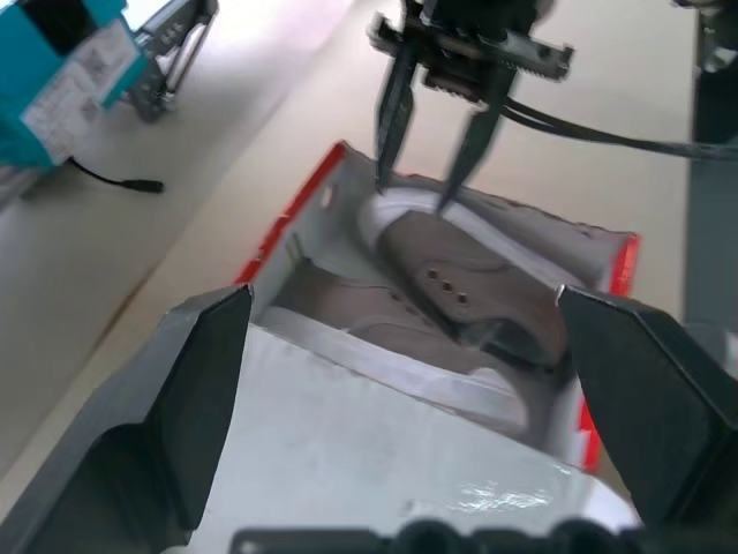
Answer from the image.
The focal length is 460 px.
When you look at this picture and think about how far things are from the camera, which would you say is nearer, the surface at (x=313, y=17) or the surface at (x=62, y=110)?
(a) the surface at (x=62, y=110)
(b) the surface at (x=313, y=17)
(a) the surface at (x=62, y=110)
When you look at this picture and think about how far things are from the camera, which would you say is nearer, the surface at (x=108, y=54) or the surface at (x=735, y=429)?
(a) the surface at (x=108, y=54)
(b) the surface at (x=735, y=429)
(b) the surface at (x=735, y=429)
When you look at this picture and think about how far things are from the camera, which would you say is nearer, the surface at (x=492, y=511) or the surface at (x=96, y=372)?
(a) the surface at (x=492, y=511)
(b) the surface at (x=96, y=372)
(a) the surface at (x=492, y=511)
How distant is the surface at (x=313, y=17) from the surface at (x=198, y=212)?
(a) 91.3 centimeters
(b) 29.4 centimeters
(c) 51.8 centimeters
(b) 29.4 centimeters
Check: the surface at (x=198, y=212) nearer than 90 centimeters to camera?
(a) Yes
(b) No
(a) Yes
